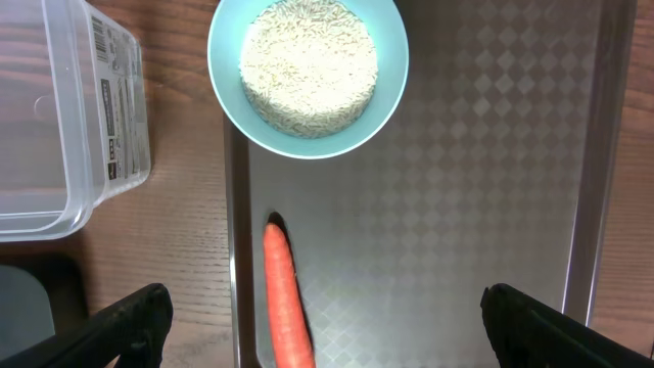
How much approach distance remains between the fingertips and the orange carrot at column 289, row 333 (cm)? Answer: The orange carrot at column 289, row 333 is 10.4 centimeters ahead.
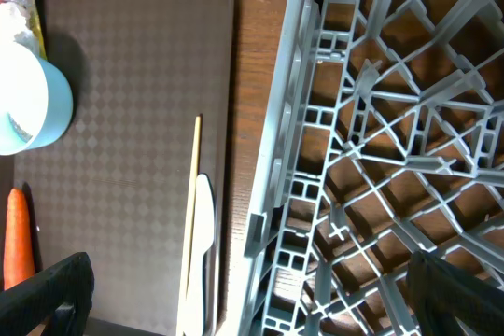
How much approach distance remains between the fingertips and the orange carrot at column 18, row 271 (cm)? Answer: The orange carrot at column 18, row 271 is 19.6 centimeters ahead.
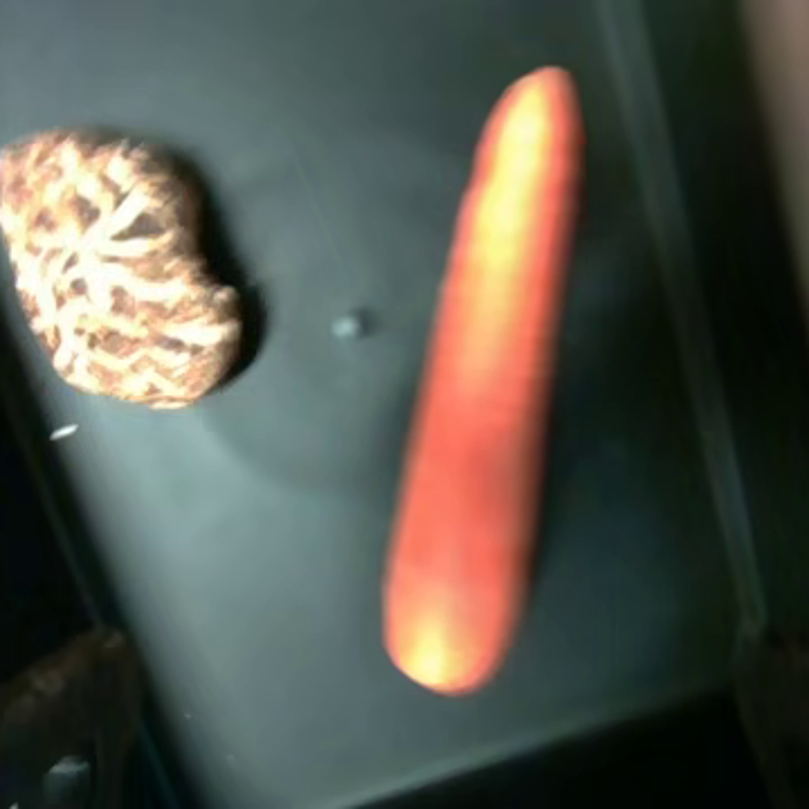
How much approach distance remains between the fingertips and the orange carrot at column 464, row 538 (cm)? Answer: The orange carrot at column 464, row 538 is 7.6 centimeters ahead.
